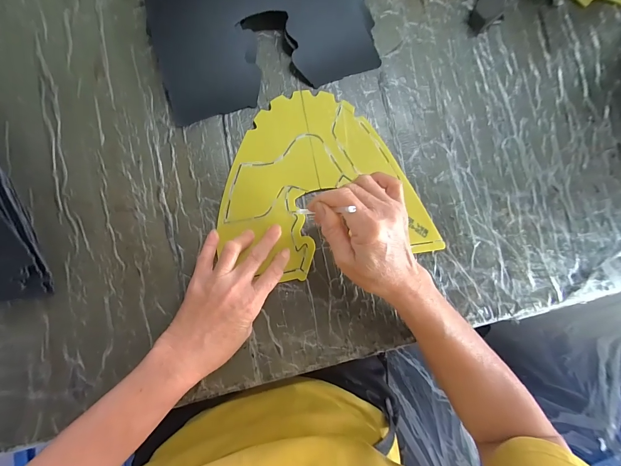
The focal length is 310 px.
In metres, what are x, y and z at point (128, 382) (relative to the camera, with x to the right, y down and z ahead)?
(-0.155, 0.127, 0.254)

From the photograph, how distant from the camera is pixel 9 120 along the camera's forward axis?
30.4cm

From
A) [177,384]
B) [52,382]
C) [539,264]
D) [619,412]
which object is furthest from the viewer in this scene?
[619,412]

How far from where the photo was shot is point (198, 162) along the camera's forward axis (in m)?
0.340

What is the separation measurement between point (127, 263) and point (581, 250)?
1.793 ft

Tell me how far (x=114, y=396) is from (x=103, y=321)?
87 mm

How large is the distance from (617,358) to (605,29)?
58.3 centimetres

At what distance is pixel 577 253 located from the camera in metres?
0.411

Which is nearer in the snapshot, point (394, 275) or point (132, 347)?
point (394, 275)

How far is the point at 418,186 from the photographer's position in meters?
0.386

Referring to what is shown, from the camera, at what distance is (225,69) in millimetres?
344

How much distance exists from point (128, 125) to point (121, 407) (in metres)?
0.279

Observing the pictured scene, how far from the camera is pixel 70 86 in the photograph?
1.050 feet

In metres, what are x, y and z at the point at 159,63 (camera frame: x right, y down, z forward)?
(-0.169, -0.189, 0.330)

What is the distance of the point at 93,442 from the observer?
233 mm

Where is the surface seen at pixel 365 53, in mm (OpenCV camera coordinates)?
(69, -226, 388)

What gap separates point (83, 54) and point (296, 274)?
342mm

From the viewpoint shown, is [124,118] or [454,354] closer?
[454,354]

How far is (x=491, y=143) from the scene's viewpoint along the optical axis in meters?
0.408

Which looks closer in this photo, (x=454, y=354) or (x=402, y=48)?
(x=454, y=354)

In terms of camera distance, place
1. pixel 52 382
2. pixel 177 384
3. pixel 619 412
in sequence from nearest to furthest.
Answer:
pixel 177 384, pixel 52 382, pixel 619 412

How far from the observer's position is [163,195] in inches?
13.02

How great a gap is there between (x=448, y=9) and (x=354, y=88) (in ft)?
0.575
